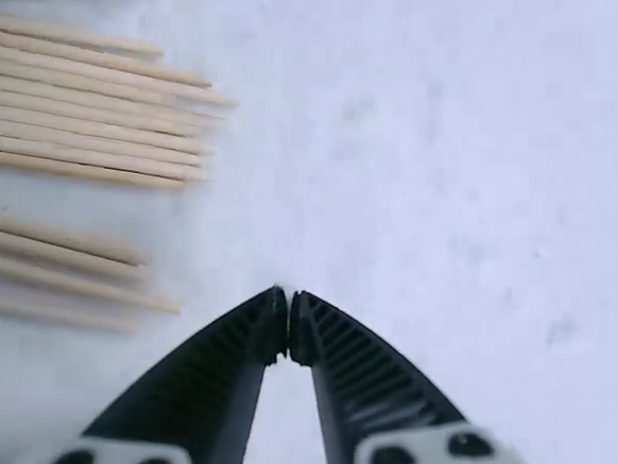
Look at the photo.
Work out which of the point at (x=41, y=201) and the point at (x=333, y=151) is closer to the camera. The point at (x=41, y=201)
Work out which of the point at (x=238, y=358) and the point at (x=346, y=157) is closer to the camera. The point at (x=238, y=358)
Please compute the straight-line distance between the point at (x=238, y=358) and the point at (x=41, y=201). About 120 mm
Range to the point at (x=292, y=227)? About 200 mm
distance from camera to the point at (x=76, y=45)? About 187 mm
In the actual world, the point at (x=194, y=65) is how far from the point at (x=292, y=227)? About 78 mm
